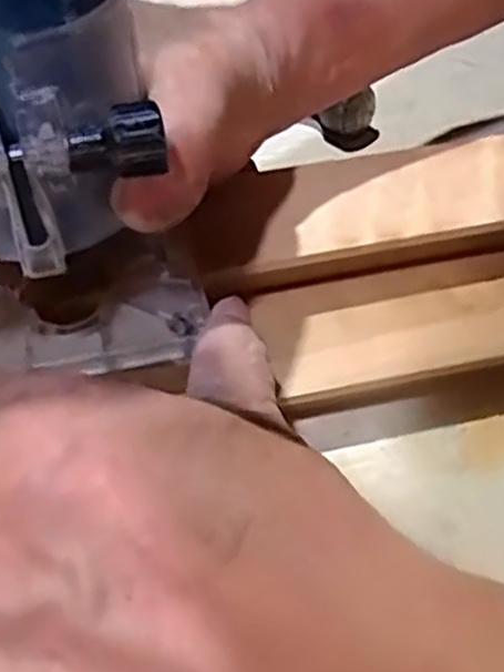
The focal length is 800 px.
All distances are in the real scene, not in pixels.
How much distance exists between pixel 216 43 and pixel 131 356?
0.336 ft

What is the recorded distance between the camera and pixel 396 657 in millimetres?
149

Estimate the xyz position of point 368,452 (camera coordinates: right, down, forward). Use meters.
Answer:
(0.043, 0.042, 0.291)

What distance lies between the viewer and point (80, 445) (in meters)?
0.174

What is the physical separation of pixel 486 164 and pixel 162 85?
0.166 m

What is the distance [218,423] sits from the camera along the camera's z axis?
0.607 feet

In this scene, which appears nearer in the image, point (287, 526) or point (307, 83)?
point (287, 526)

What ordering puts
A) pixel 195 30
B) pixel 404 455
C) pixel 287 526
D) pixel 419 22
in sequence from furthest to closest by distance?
pixel 419 22
pixel 404 455
pixel 195 30
pixel 287 526

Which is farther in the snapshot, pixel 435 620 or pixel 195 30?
pixel 195 30

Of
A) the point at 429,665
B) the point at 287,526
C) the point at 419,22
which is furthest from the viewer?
the point at 419,22

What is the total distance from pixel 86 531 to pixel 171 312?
11.1 cm

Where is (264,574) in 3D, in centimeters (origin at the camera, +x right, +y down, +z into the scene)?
(0.3, 4.7, 16.2)

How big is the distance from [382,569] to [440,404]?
0.500 ft

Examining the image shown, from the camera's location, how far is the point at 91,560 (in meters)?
0.166

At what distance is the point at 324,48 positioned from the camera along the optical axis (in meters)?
0.307

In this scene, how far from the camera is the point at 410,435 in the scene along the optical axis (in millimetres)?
295

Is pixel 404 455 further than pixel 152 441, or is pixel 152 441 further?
pixel 404 455

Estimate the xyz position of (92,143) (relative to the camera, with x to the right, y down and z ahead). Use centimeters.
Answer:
(-4.0, -4.9, 20.5)

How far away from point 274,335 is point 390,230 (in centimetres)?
6.3

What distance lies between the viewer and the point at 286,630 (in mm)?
156

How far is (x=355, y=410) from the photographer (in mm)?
304

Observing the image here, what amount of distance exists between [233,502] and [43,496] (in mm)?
38

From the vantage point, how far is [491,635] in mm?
146
